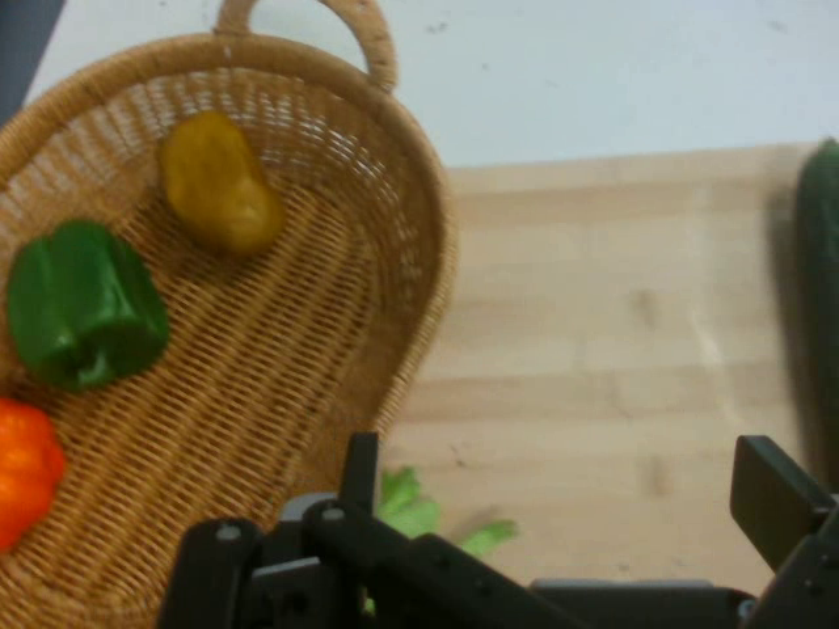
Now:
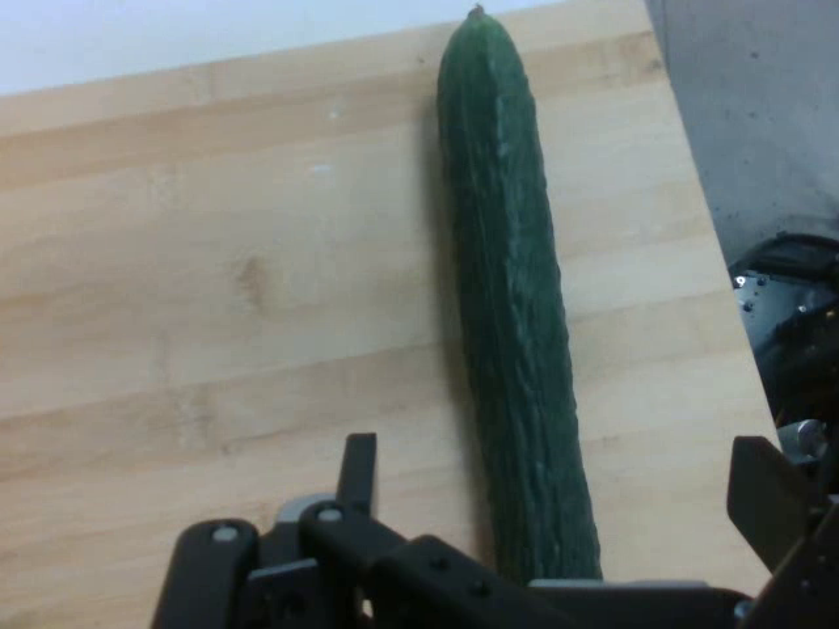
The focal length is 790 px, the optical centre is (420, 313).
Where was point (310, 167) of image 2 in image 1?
[684, 233]
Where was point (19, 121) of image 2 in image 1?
[484, 185]
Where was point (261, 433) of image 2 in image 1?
[653, 409]
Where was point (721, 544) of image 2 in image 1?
out of view
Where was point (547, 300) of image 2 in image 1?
out of view
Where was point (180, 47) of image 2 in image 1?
[589, 146]
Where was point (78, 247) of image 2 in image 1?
[524, 271]
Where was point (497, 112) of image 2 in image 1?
out of view
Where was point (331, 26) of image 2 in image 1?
[697, 140]
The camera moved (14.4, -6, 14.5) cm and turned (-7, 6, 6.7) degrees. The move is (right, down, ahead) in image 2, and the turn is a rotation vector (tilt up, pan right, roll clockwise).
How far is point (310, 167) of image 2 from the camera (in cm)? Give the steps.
Same point in image 1: (684, 233)
Lens distortion: small
With the camera's turn undone = (684, 233) rotated by (7, -6, -6.7) degrees = (583, 112)
Shift in x = 583 - 310 = 273 px
Pixels from centre = 583 - 420 = 163 px
Depth = (focal length * move right - pixels from centre * move ahead) / shift = (790 * 14.4 - 163 * 14.5) / 273 = (11376 - 2363.5) / 273 = 9012.5 / 273 = 33.0 cm
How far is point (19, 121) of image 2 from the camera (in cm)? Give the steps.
Same point in image 1: (484, 185)
Lens distortion: small
With the camera's turn undone = (484, 185) rotated by (7, -6, -6.7) degrees = (380, 82)
Shift in x = 380 - 19 = 361 px
Pixels from centre = 380 - 420 = -40 px
Depth = (focal length * move right - pixels from centre * move ahead) / shift = (790 * 14.4 - (-40) * 14.5) / 361 = (11376 - (-580)) / 361 = 11956 / 361 = 33.1 cm
